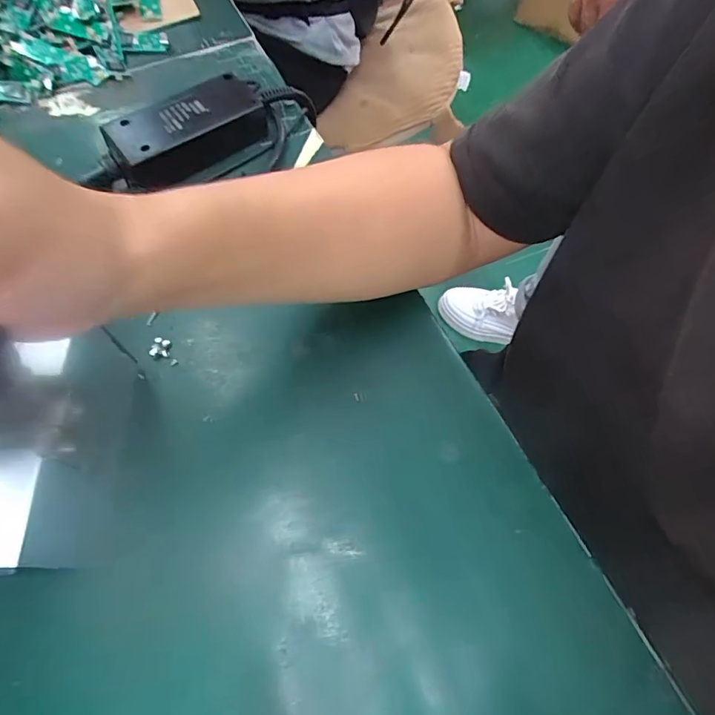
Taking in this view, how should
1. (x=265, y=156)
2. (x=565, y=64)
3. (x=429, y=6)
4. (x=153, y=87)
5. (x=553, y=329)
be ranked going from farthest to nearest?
(x=429, y=6), (x=153, y=87), (x=265, y=156), (x=553, y=329), (x=565, y=64)

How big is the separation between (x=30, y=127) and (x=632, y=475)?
0.530 m

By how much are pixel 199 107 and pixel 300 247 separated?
0.688 feet

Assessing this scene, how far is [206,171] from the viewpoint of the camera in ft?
1.245

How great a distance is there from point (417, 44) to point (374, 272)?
691mm

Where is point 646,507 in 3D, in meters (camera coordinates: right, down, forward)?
(0.175, 0.091, 0.291)

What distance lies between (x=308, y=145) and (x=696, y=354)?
31.2 centimetres

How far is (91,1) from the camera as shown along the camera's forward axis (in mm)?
450

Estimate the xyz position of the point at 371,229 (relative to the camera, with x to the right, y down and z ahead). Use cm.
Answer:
(0.8, -7.2, 27.0)

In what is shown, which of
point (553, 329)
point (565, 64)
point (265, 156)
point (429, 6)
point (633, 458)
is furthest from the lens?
point (429, 6)

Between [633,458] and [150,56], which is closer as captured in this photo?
[633,458]

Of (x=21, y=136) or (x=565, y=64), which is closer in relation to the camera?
(x=565, y=64)

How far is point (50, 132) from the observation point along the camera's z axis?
1.327 feet

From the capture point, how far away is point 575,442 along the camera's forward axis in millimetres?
334

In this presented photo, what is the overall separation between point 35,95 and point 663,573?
59.0 cm

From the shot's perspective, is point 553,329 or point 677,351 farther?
point 553,329

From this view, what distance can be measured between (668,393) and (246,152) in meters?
0.339

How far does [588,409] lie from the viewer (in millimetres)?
325

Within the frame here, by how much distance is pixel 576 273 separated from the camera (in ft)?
0.956

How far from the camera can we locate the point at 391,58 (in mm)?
764

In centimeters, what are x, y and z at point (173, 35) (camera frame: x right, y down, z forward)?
(-17.4, -30.3, 45.3)

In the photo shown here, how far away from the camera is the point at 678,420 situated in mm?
256

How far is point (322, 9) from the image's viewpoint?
65.4 centimetres
